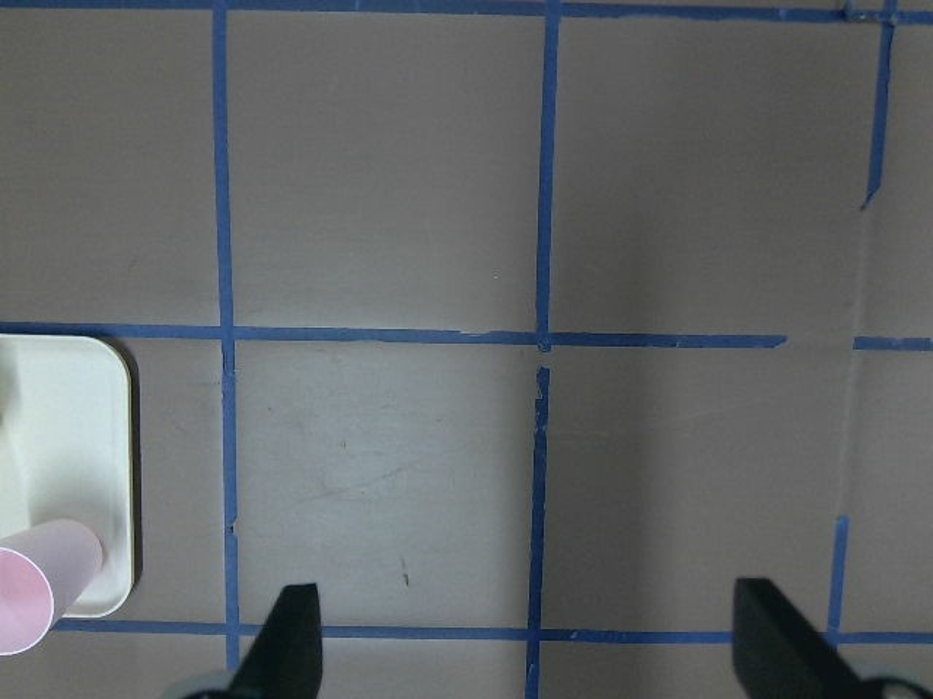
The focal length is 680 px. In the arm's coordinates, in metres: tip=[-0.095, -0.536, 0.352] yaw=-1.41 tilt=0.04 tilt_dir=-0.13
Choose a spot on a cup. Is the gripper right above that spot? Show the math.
Cup: pixel (53, 559)
Spot straight below the gripper: (485, 391)
Error right in the picture ≈ -0.304 m
Error up in the picture ≈ -0.103 m
Picture right, in the arm's axes = (cos(yaw), sin(yaw)) = (cos(-1.41), sin(-1.41)) = (0.160, -0.987)
Picture up, in the arm's axes = (-sin(yaw), cos(yaw)) = (0.987, 0.160)
Move = error right * picture right + error up * picture up = -0.304 * (0.160, -0.987) + (-0.103) * (0.987, 0.160) = (-0.150, 0.284) m
Goal = tip + move = (-0.095, -0.536) + (-0.150, 0.284) = (-0.245, -0.252) m
Length of the move = sqrt((-0.150)^2 + 0.284^2) = 0.321 m
Lined up (within 0.02 m)? 0.321 >= 0.02, so no
